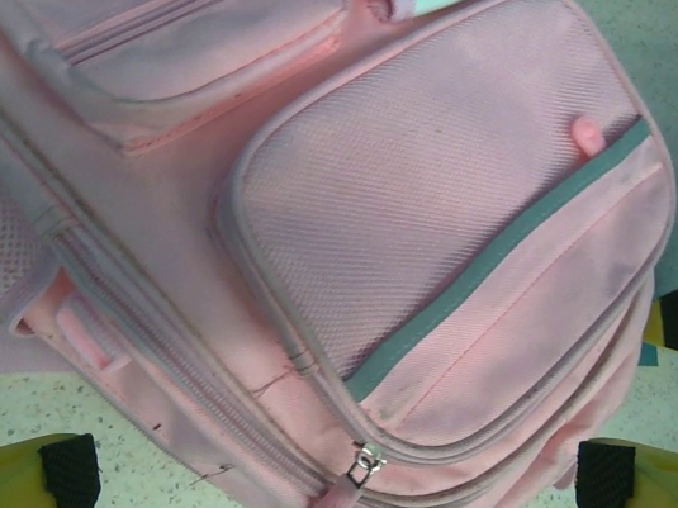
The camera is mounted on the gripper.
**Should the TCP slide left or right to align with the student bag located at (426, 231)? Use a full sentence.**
Aligning the TCP with the student bag located at (426, 231) requires a shift to the right.

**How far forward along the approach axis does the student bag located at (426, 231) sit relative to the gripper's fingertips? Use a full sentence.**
The approach depth from the fingertips to the student bag located at (426, 231) is about 0.114 meters.

